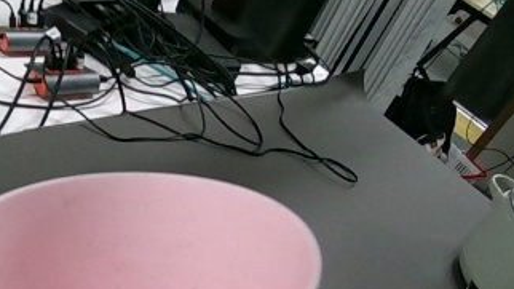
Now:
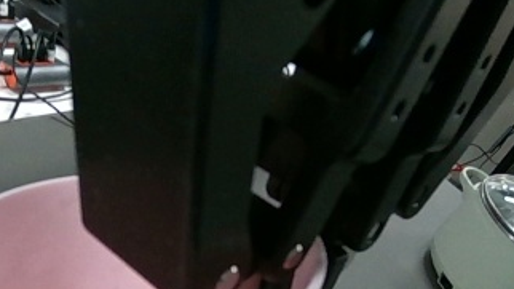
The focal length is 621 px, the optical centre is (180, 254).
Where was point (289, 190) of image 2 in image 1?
moved
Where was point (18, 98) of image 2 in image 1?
[48, 105]
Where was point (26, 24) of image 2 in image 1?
[55, 33]
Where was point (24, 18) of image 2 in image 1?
[53, 26]
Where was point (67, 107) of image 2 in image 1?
[96, 115]
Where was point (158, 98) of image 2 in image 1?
moved
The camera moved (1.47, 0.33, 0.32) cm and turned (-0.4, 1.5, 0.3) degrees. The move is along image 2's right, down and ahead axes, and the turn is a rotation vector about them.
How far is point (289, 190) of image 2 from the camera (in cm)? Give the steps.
In image 1: it moved, so can't triangulate
Depth ≈ 10.8 cm
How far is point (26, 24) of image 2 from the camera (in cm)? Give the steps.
In image 1: (55, 33)
Lens distortion: small
Corrected for the turn = (55, 33) rotated by (0.4, -1.5, -0.3) degrees = (36, 28)
Disparity in x = 36 − 26 = 10 px
Pixels from centre = 36 − 180 = -144 px
Depth = (focal length × move right − pixels from centre × move ahead) / disparity = (621 × 1.47 − (-144) × 0.32) / 10 = (912.87 − (-46.08)) / 10 = 958.95 / 10 = 95.9 cm
